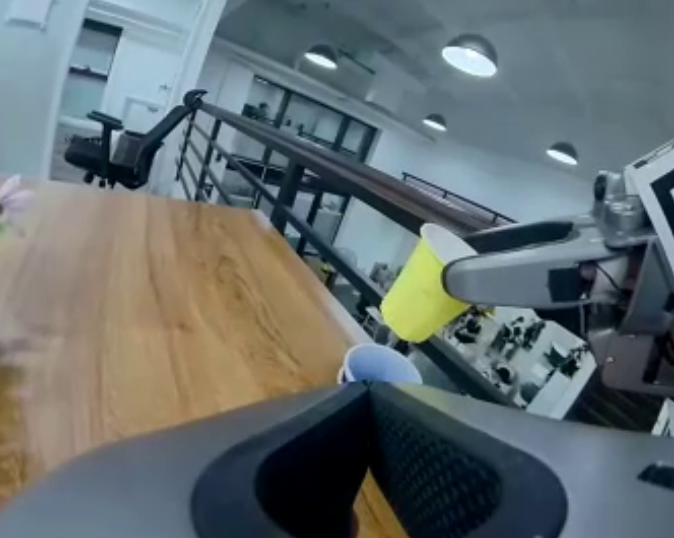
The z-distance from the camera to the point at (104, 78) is 3.44 m.
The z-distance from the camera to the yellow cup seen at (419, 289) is 0.21 m.
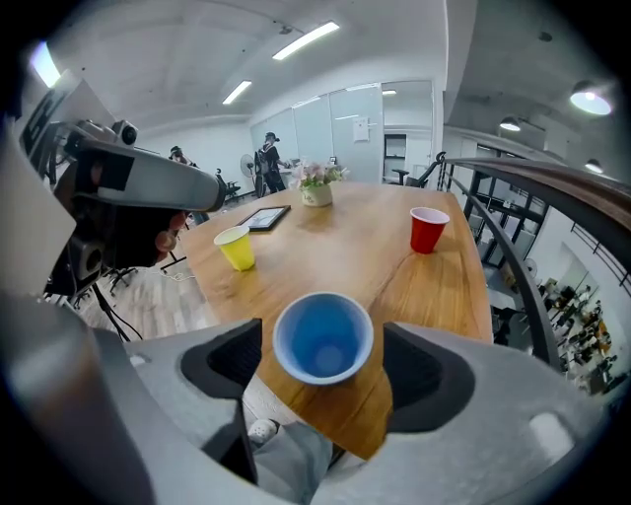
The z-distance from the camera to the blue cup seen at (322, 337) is 0.13 m.
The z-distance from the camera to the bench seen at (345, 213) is 0.49 m.
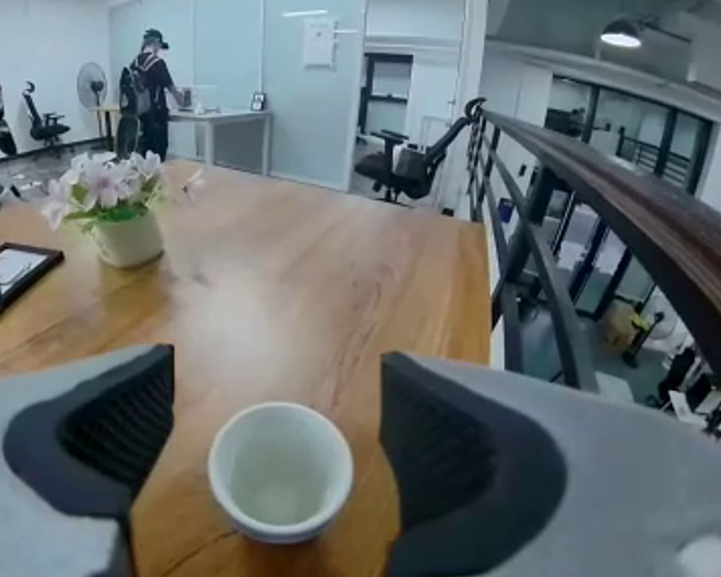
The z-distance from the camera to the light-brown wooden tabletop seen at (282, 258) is 0.50 m.
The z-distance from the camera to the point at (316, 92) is 2.61 m.
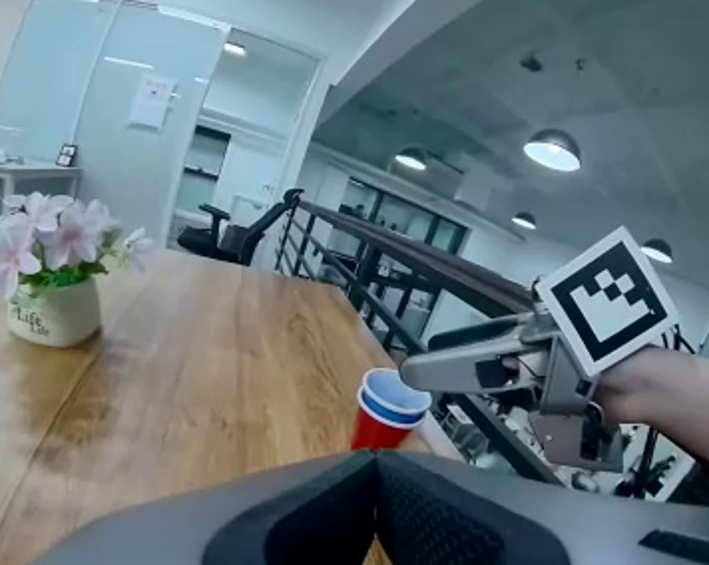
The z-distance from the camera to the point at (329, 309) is 0.74 m.
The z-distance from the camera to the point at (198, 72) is 2.34 m.
